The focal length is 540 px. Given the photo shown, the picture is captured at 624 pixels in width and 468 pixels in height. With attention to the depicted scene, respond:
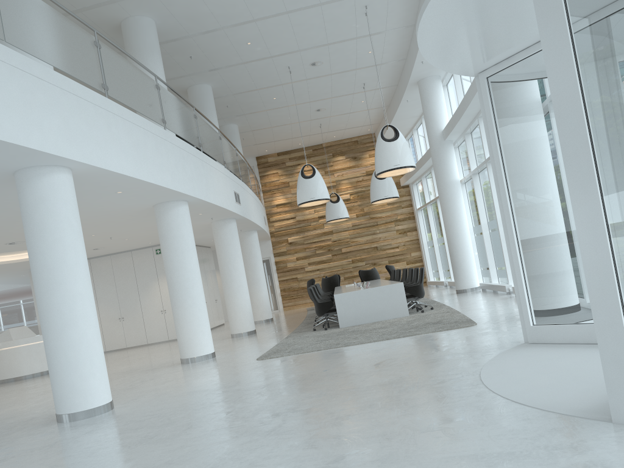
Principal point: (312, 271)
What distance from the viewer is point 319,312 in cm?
1178

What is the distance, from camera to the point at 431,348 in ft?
22.9

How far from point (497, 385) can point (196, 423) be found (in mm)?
2799

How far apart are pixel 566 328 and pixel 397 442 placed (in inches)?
119

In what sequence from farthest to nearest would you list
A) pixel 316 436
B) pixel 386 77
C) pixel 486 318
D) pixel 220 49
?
pixel 386 77
pixel 220 49
pixel 486 318
pixel 316 436

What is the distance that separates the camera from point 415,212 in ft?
73.3

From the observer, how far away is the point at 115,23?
1044 cm

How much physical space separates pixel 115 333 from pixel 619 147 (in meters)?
16.6

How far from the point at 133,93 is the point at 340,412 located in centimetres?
641

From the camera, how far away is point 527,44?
5521mm

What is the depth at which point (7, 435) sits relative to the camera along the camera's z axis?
20.8 ft

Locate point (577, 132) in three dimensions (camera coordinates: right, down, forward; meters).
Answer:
(1.55, -0.81, 3.16)

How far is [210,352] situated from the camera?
409 inches

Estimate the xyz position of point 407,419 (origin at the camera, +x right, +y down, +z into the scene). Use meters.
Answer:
(0.72, 1.11, 4.06)

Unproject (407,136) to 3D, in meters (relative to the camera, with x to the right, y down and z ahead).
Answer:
(3.86, -5.41, 21.72)

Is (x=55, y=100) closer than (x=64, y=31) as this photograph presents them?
Yes

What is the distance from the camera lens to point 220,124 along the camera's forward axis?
702 inches

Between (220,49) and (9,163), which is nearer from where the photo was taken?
(9,163)

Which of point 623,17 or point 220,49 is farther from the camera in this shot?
point 220,49

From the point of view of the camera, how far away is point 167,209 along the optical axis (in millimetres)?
10249

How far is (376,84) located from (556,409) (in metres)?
14.6

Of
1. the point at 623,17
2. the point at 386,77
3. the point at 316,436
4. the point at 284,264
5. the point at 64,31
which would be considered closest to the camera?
the point at 623,17

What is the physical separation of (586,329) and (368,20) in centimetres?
935
